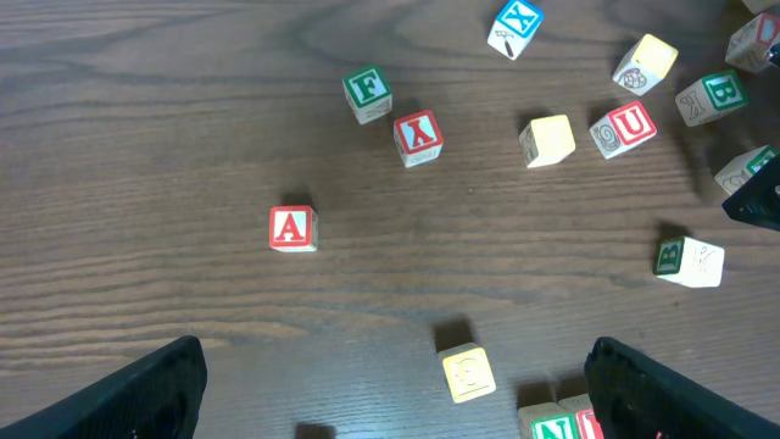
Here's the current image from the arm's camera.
**How much does the wrist need to advance for the fingertips to be even with the yellow-faced cube?**
125 mm

**How should I move — left/right, up/down — so the gripper aims at the yellow-faced cube?**
right by 51 mm; down by 140 mm

